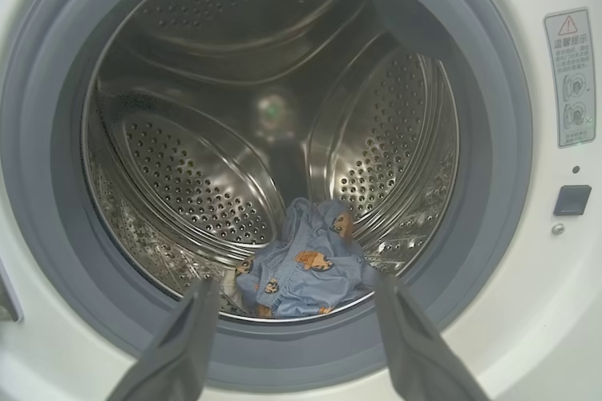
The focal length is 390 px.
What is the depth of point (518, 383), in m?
0.314
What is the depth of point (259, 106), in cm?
54.6
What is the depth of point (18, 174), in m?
0.221
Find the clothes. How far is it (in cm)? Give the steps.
Position in the image: (303, 270)
Edge pixels: (235, 287), (352, 239)
Size in the image = √((352 − 235)² + (287 − 239)²) = 126 px
True size ≈ 14.8 cm
Depth = focal length × true size ÷ size in the image = 390 × 14.8 ÷ 126 = 45.8 cm
